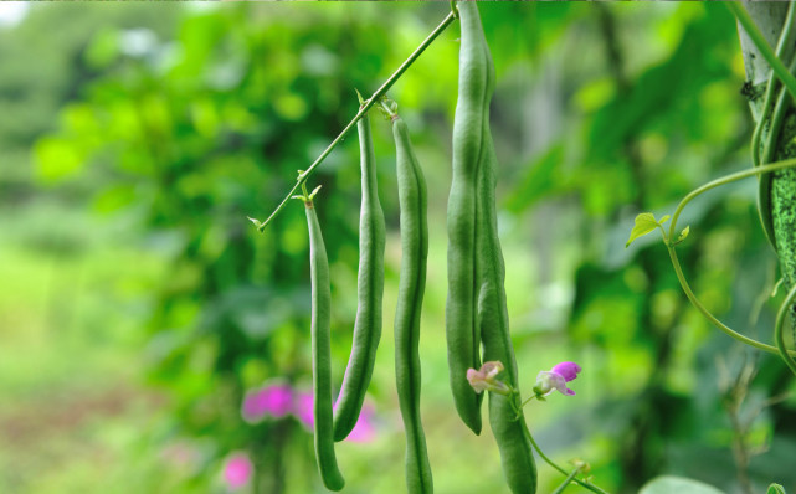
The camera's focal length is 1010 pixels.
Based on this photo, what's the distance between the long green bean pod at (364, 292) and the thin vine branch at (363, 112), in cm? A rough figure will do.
About 7 cm
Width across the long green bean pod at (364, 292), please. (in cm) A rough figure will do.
About 1 cm
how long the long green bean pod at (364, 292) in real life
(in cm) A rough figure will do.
About 13 cm
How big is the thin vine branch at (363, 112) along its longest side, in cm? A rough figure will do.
About 12 cm
